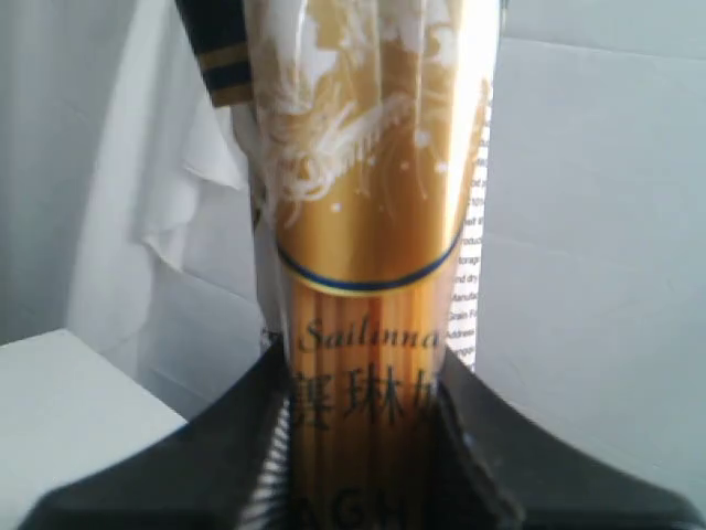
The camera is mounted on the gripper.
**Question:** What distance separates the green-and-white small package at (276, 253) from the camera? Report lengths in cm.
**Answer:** Not in this picture.

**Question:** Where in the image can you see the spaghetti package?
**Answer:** (370, 221)

